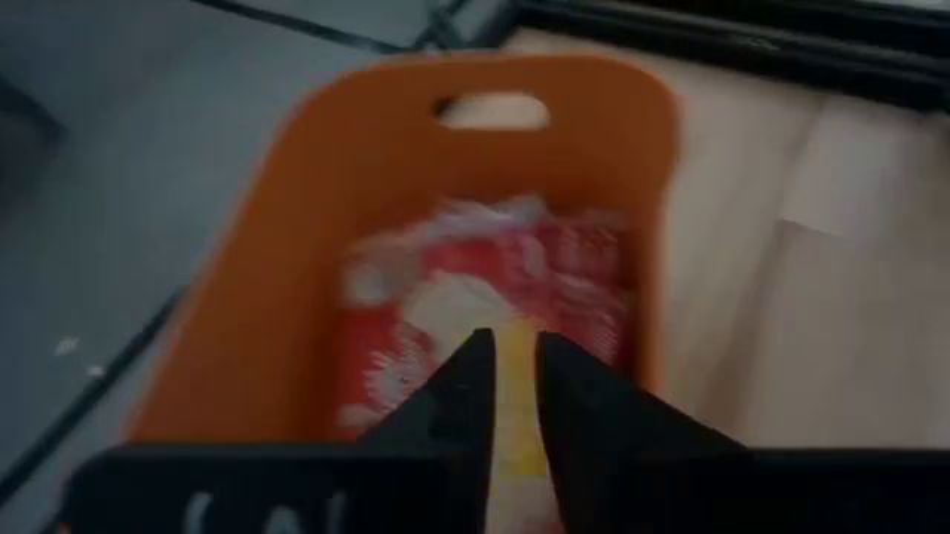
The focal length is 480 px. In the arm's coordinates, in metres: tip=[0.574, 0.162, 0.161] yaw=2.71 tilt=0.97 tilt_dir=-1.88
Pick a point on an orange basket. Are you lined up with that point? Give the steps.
Orange basket: pixel (367, 160)
Going straight down, the gripper lands at: (557, 490)
Offset right in the image ≈ -0.090 m
Offset up in the image ≈ 0.165 m
Image right, in the arm's axes = (cos(yaw), sin(yaw)) = (cos(2.71), sin(2.71)) = (-0.908, 0.418)
Image up, in the arm's axes = (-sin(yaw), cos(yaw)) = (-0.418, -0.908)
Move = offset right × image right + offset up × image up = -0.090 × (-0.908, 0.418) + 0.165 × (-0.418, -0.908) = (0.013, -0.187) m
Goal = tip + move = (0.574, 0.162) + (0.013, -0.187) = (0.587, -0.025) m
Distance to move = √(0.013² + (-0.187)²) = 0.187 m
Lined up (within 0.02 m)? 0.187 ≥ 0.02, so no
